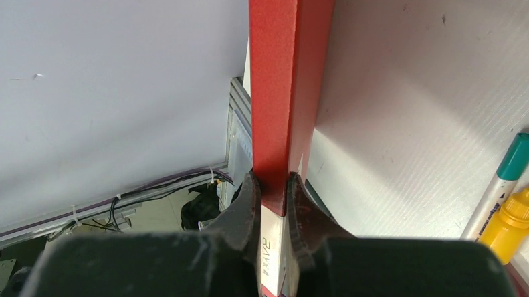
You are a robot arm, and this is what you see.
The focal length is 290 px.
**distance camera the blue cap near 525,142**
17.4 cm

**Figure out whether the blue cap near 525,142 lies left or right of the hand.**
right

